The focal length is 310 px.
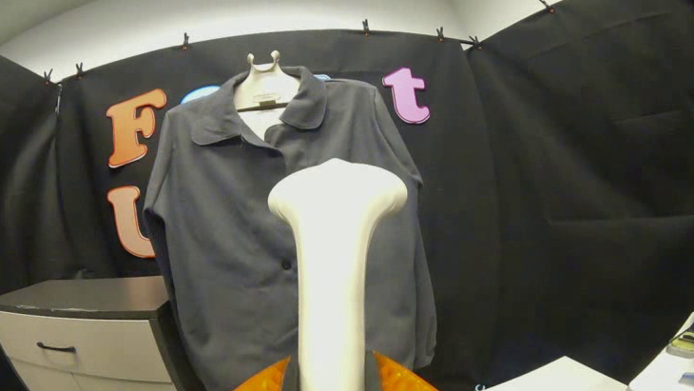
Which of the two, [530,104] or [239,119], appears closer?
[239,119]

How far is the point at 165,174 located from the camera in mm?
462

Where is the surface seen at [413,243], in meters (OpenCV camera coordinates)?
(0.106, 0.085, 0.483)

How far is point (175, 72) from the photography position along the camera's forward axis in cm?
114.6

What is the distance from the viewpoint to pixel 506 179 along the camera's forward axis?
1.271 metres

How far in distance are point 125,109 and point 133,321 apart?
115.9 cm

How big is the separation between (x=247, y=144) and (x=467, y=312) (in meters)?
1.212

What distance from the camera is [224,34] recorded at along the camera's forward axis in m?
1.272

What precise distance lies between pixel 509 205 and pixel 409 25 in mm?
1252

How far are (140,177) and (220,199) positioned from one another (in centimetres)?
87.2

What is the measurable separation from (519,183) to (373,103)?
0.961 meters

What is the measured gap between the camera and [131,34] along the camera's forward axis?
1.170 metres

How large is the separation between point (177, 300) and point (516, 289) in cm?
131.1

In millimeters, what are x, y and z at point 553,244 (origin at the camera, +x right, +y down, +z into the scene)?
(845, 199, 1048)

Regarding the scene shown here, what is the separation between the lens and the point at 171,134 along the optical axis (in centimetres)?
49.9

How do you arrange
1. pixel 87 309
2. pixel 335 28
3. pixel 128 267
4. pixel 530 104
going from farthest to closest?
1. pixel 335 28
2. pixel 530 104
3. pixel 128 267
4. pixel 87 309

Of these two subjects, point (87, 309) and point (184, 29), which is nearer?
point (87, 309)

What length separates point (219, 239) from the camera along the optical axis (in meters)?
0.470

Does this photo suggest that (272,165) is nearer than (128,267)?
Yes

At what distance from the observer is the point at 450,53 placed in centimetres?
137.1

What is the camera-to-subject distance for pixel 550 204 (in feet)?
3.529

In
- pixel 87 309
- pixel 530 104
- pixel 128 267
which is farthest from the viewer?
pixel 530 104

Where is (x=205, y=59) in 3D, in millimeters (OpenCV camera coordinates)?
(-614, -726, 1177)
